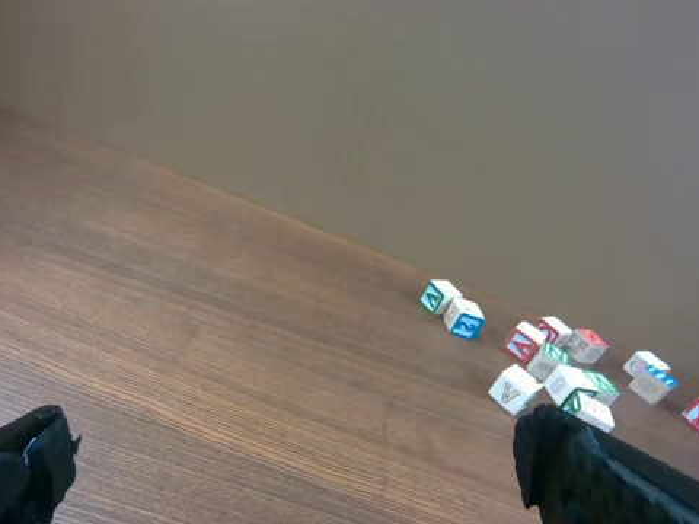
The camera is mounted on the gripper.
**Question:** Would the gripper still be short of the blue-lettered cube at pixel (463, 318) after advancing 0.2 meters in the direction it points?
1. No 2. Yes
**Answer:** 2.

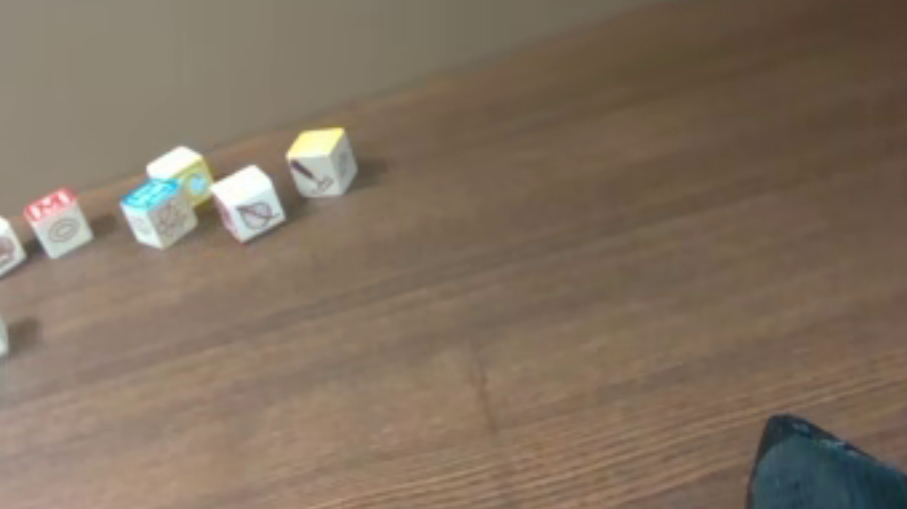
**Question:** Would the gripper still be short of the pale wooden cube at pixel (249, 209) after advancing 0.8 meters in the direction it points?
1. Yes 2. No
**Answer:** 2.

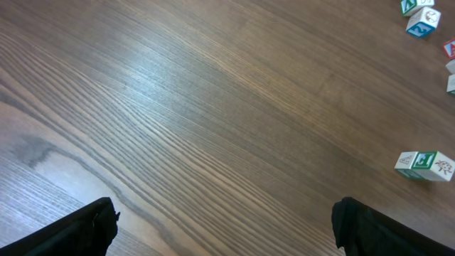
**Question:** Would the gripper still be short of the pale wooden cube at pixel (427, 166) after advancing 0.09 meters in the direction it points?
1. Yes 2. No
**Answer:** 1.

